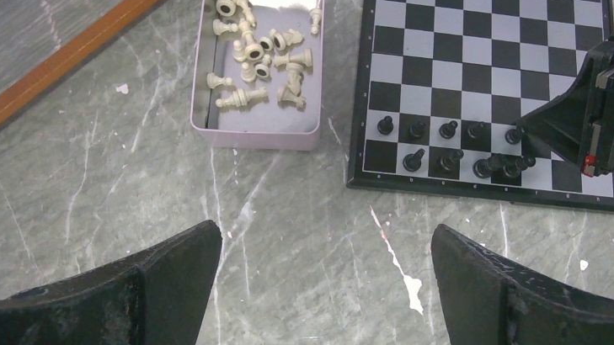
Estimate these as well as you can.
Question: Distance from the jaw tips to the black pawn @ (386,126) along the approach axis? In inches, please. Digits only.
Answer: 7

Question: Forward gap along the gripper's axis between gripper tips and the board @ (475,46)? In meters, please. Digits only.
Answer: 0.28

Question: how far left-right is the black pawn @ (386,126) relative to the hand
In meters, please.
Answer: 0.05 to the right

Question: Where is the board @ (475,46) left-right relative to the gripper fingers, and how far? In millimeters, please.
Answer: 148 to the right

